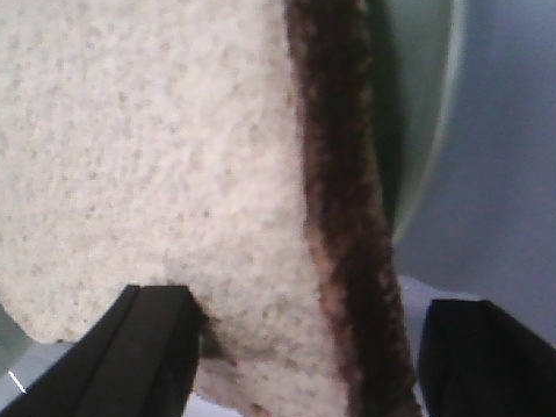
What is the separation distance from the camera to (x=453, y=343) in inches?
3.70

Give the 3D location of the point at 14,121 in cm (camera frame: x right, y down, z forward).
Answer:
(-6.3, -2.1, 14.2)

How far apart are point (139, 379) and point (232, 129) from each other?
4.2 centimetres

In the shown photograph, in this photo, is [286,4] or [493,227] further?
[493,227]

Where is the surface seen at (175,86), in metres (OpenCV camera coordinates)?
(-0.018, -0.022, 0.103)

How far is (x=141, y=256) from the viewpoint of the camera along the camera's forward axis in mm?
126

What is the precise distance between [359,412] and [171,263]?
48 mm

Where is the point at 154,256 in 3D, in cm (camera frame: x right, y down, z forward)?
(-2.6, 1.0, 12.2)

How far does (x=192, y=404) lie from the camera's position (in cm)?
23.8

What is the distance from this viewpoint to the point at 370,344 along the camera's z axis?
9.6 cm

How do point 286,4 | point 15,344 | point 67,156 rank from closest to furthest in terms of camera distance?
point 286,4, point 67,156, point 15,344

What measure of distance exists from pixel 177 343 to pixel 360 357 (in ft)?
0.102

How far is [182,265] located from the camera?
0.115 m

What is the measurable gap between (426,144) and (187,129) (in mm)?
44

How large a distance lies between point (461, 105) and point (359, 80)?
21mm

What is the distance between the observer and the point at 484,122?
96 mm

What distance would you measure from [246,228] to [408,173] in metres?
0.035

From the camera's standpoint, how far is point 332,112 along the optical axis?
87 millimetres

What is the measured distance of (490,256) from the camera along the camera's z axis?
4.35 inches

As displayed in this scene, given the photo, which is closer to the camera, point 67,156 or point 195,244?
point 195,244

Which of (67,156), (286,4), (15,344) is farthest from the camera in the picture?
(15,344)

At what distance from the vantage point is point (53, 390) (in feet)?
0.270
